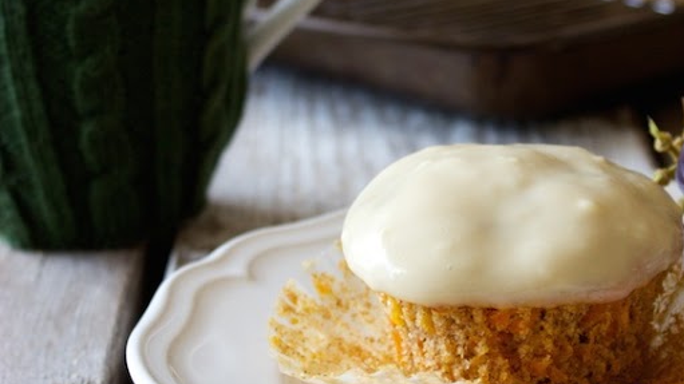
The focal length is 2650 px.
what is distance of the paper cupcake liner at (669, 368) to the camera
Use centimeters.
~56.9 cm.

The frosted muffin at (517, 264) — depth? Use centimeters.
~53.3 cm.

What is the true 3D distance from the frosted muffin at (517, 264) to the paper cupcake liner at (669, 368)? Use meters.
~0.055 m.

